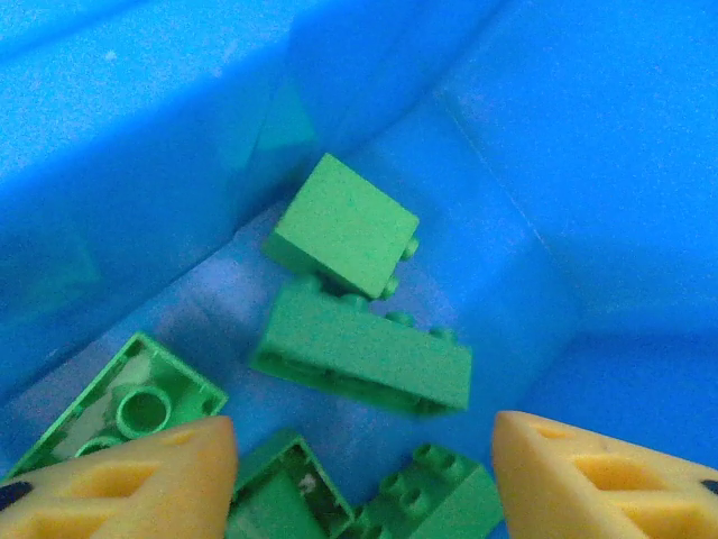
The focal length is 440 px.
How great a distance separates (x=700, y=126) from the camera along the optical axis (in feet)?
0.399

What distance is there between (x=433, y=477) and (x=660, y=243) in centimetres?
11.2

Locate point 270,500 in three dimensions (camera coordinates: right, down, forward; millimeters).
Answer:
(-25, 63, 119)

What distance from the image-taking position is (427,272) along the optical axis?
0.180 m

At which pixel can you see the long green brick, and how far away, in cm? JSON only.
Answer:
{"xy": [359, 354], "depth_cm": 12.4}

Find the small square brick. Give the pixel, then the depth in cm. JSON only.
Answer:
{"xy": [342, 225], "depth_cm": 13.5}

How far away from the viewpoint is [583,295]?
0.630 ft

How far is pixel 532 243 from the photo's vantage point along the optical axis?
193mm

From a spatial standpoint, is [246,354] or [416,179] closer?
[246,354]

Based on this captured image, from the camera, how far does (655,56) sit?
120 mm

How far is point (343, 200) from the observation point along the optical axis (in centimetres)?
13.7

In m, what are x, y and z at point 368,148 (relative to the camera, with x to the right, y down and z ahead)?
(0.003, -0.049, 0.177)

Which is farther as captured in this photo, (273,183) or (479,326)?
(479,326)

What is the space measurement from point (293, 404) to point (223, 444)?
0.067 m

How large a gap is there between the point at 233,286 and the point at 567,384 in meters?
0.137

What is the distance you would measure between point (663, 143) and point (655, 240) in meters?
0.036

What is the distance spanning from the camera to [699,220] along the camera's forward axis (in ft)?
0.449

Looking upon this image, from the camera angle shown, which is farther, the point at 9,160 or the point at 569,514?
the point at 569,514

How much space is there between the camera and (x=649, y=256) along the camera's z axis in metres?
0.157

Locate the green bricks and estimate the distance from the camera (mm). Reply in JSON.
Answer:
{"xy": [370, 506], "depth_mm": 148}
